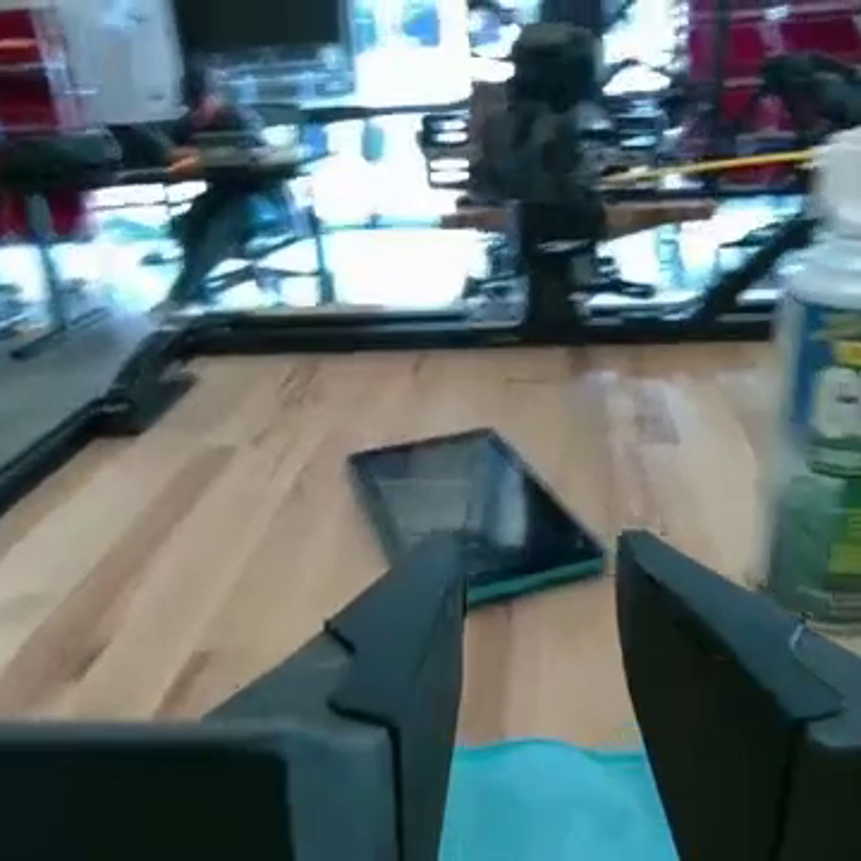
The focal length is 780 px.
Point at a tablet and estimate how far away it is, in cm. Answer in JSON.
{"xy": [455, 486], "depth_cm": 51.2}
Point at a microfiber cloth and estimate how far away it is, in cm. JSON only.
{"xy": [551, 802], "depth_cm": 27.7}
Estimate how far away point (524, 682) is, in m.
0.34
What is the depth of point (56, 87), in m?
3.38
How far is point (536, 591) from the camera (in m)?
0.41
